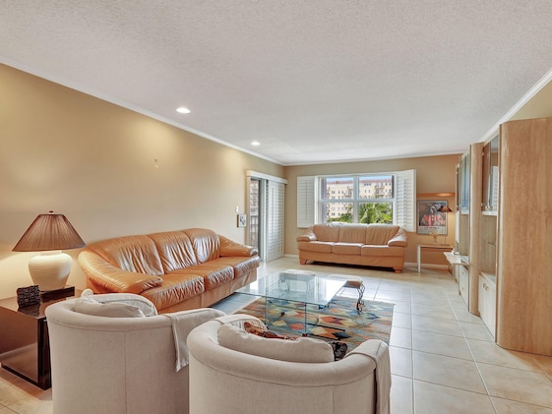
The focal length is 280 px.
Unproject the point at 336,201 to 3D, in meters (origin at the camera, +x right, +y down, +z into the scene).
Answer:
(1.56, -0.15, 7.22)

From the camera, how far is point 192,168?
4.49 meters

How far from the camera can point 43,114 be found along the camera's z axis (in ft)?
8.80

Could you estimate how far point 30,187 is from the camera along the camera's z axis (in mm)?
2587

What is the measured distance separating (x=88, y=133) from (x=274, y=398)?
3.22 metres

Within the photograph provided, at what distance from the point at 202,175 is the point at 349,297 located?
9.88 feet

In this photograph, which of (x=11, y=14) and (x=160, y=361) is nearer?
(x=160, y=361)

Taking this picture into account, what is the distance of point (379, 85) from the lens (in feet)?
9.04

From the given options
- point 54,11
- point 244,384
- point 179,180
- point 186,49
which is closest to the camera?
point 244,384

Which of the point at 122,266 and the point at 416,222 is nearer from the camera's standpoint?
the point at 122,266

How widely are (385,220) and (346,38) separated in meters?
5.34

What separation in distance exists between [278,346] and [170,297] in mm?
2098

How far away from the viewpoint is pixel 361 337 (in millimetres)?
2786

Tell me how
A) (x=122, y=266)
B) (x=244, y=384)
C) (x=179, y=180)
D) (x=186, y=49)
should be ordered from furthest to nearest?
(x=179, y=180), (x=122, y=266), (x=186, y=49), (x=244, y=384)

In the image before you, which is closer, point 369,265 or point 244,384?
point 244,384

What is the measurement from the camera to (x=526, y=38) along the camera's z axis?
6.50ft

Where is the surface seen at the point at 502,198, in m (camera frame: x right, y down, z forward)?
(2.13, -0.08, 2.58)

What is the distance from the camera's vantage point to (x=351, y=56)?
2254 millimetres

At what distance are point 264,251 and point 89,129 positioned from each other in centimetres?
435

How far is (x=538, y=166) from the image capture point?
2.40 meters

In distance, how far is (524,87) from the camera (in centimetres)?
279

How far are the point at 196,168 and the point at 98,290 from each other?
238cm

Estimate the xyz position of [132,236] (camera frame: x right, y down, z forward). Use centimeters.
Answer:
(-175, 36, 347)
